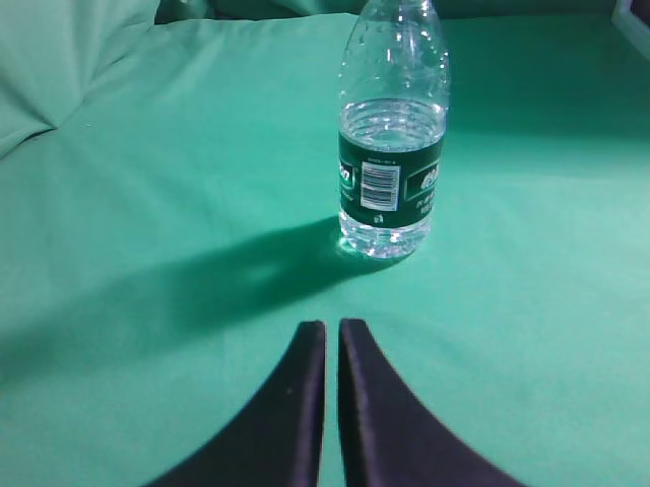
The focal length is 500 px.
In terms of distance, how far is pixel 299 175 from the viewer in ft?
1.308

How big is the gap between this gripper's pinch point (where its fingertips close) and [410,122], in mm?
167

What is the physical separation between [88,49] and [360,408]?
54.2 centimetres

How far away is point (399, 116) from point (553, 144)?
0.731ft

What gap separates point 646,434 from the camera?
22.8cm

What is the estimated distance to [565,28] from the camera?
62.3 centimetres

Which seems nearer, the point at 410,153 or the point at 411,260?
the point at 410,153

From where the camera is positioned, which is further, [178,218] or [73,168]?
[73,168]

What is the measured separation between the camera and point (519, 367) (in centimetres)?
25.8

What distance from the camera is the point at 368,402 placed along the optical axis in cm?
8.2

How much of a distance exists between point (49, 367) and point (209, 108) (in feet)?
0.977

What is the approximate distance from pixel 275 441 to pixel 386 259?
0.253m

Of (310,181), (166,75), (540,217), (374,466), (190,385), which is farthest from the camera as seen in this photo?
(166,75)

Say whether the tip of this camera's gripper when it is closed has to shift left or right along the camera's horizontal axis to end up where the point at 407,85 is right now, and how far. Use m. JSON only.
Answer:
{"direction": "right", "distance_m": 0.039}

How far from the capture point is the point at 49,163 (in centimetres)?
42.1

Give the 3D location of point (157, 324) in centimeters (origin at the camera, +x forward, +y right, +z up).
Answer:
(28.7, -9.5, -5.6)

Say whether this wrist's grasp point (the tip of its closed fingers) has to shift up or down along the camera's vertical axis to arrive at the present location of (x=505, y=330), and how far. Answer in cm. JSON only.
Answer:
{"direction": "down", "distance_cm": 2.5}

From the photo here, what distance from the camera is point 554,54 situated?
565 mm

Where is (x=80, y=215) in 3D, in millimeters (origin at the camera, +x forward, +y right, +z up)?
(366, -178, 8)

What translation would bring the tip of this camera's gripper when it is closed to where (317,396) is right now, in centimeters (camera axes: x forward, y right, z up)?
(-3.5, -0.4, 0.3)

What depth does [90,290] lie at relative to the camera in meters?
0.308

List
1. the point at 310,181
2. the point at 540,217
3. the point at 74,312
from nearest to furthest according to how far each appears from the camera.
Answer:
the point at 74,312 < the point at 540,217 < the point at 310,181

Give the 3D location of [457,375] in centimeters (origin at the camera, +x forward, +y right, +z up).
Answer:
(25.5, 6.7, -7.6)

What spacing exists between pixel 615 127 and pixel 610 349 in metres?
0.250

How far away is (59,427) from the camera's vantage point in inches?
9.48

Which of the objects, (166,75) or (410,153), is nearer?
(410,153)

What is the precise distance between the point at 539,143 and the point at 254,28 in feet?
1.332
